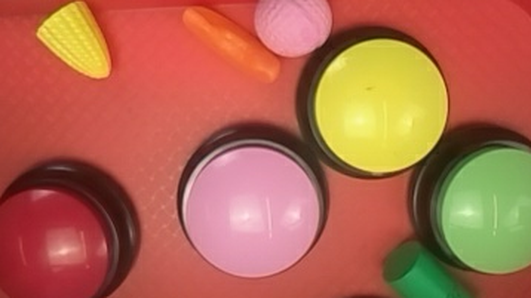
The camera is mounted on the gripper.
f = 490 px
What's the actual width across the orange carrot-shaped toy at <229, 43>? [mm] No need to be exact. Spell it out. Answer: twenty millimetres
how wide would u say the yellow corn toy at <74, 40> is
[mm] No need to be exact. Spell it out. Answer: twenty-eight millimetres
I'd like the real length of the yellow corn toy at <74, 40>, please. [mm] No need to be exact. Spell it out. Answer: forty-four millimetres
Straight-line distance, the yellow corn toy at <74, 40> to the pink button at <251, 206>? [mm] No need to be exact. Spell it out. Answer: one hundred thirty-two millimetres
